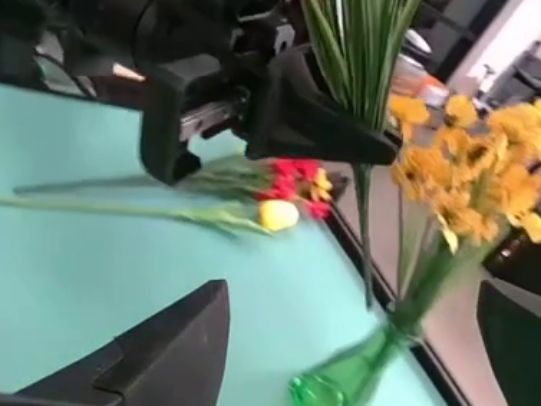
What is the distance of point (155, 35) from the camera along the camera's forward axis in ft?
0.79

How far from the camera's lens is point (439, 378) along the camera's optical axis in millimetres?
493

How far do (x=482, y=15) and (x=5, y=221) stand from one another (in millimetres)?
5156

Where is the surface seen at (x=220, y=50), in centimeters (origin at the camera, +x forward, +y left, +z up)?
(22.9, 2.3, 7.3)

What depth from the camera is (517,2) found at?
4.35 metres

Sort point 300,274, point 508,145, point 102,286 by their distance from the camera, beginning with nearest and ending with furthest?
1. point 508,145
2. point 102,286
3. point 300,274

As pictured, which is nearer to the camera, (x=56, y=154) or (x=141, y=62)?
(x=141, y=62)

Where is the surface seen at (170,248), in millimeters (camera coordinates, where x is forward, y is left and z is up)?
(463, 96, -45)

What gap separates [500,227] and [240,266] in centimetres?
30.2

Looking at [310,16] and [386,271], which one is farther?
[386,271]

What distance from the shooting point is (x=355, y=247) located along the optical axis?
60.0cm

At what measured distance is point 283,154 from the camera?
9.52 inches

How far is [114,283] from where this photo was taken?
0.40 metres

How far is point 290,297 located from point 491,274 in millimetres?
2823

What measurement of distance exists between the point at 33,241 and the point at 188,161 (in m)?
0.24

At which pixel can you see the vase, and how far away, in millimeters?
(330, 389), 362 millimeters

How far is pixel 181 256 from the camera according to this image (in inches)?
18.23

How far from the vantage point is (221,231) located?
20.37 inches
